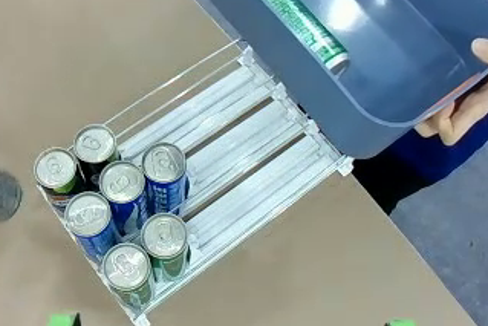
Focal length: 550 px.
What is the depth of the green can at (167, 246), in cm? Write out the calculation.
Real size ~ 4.3 cm
Edge pixels: (148, 250), (187, 243)
Size in the image = sqrt((187 - 148)**2 + (250 - 243)**2) = 40 px
Distance = focal length * real size / size in the image = 550 * 4.3 / 40 = 59.1 cm
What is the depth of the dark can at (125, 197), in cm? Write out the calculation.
Real size ~ 4.3 cm
Edge pixels: (111, 204), (146, 189)
Size in the image = sqrt((146 - 111)**2 + (204 - 189)**2) = 38 px
Distance = focal length * real size / size in the image = 550 * 4.3 / 38 = 62.2 cm
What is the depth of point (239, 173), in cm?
77.4
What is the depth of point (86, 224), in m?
0.590
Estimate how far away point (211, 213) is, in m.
0.750
